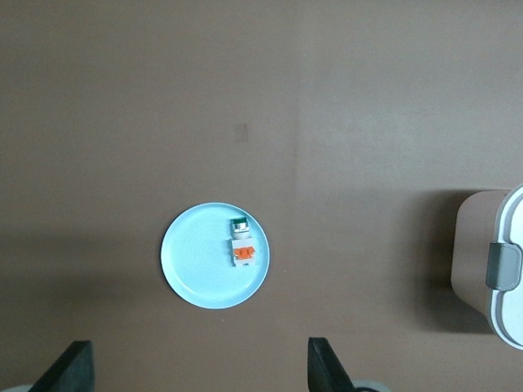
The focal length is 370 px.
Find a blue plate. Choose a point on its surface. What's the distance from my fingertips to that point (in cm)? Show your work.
Where the fingertips would meet: pixel (202, 347), depth: about 16.4 cm
Blue plate: pixel (202, 274), depth: about 64.0 cm
Forward = object depth - fingertip depth = 64.0 - 16.4 = 47.6 cm
Right of the fingertips: about -3.0 cm
Down from the fingertips: about 5.0 cm
Distance = sqrt(forward^2 + right^2 + down^2) = sqrt(47.6^2 + (-3.0)^2 + 5.0^2) = 48.0 cm
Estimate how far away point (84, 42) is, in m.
0.606
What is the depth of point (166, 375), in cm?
66.0
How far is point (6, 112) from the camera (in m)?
0.617
